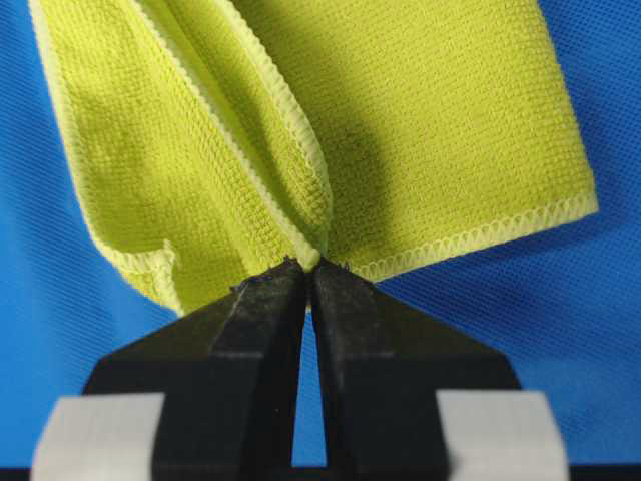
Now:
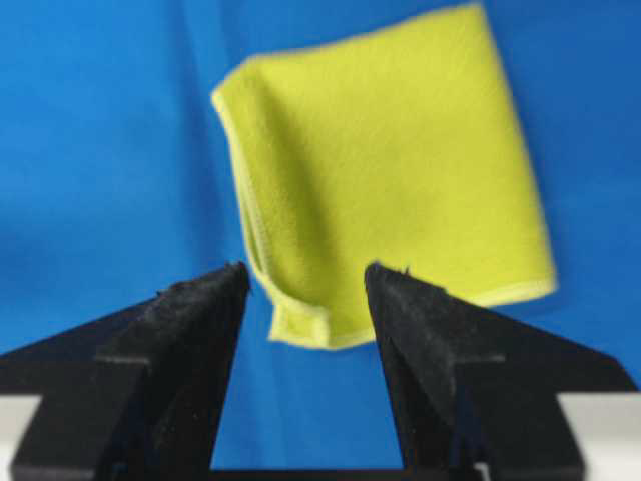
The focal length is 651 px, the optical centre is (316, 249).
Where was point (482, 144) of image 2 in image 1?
out of view
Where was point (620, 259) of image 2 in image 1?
out of view
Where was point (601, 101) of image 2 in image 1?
out of view
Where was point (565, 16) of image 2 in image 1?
out of view
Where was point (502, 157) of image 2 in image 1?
out of view
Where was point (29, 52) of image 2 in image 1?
out of view
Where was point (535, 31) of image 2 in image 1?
out of view
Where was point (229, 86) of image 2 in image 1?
out of view
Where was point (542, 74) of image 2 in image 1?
out of view
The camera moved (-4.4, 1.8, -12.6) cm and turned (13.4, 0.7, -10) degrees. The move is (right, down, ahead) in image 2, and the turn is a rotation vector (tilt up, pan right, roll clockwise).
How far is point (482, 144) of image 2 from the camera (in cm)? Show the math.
In image 1: out of view, so can't triangulate
Depth by eye: about 31.8 cm
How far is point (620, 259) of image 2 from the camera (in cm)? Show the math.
In image 1: out of view, so can't triangulate
Depth by eye: about 31.3 cm
